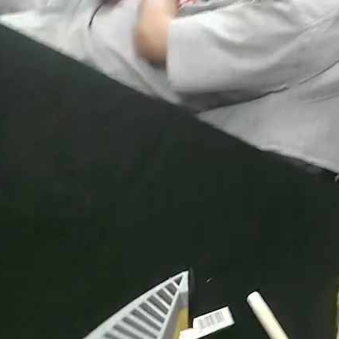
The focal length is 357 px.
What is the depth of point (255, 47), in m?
0.515
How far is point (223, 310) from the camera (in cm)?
32.9
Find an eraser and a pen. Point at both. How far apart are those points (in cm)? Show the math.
Eraser: pixel (205, 322), depth ≈ 31.8 cm
Pen: pixel (275, 335), depth ≈ 33.2 cm
Difference across the image ≈ 6.7 cm
Depth difference = 33.2 − 31.8 = 1.4 cm
Straight-line distance = √(difference across the image² + depth difference²) = √(6.7² + 1.4²) = 6.8 cm
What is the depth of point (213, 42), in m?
0.519
